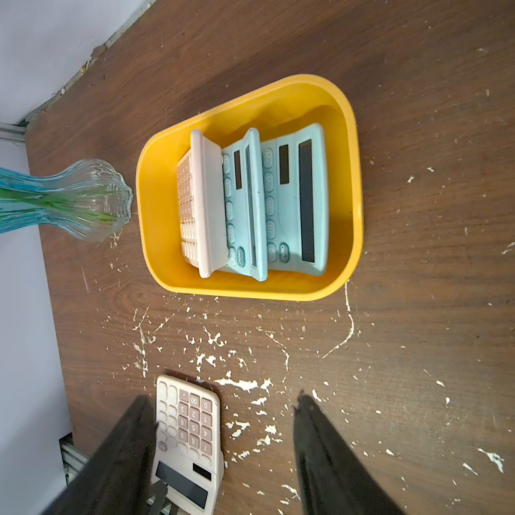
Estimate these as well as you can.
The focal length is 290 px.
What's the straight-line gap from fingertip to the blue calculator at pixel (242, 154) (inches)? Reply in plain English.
The separation between the fingertips and the blue calculator at pixel (242, 154) measures 8.3 inches.
